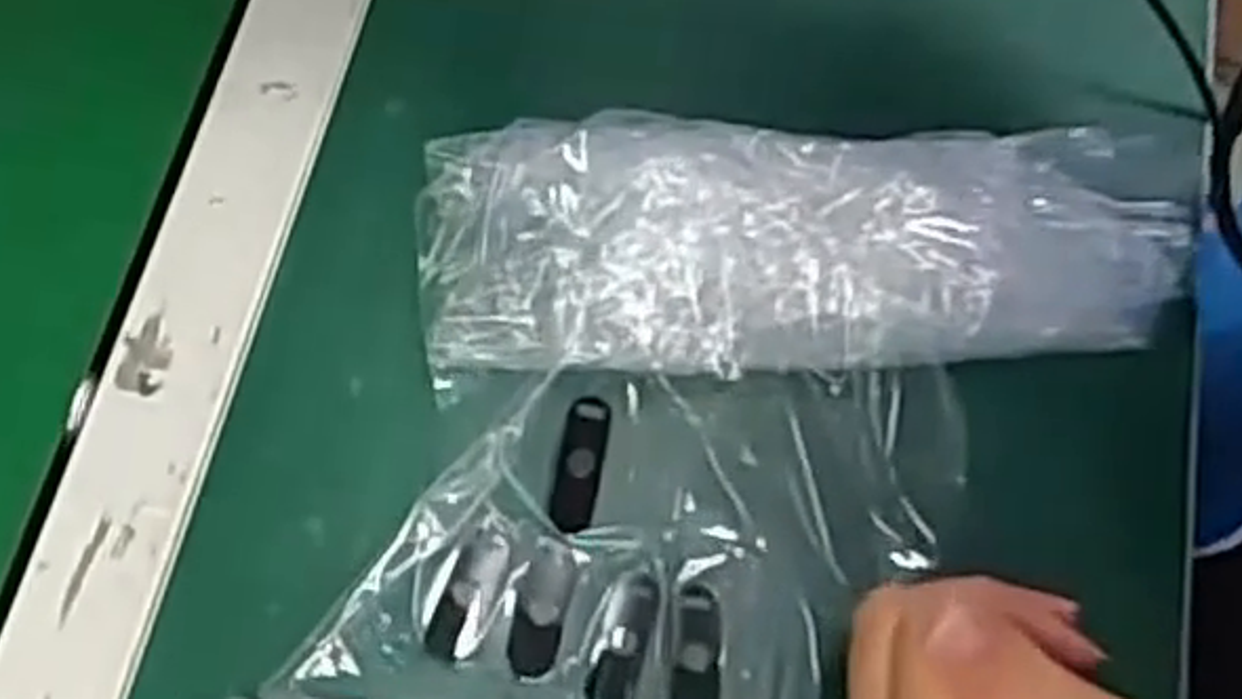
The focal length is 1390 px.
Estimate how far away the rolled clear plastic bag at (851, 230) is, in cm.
43.5
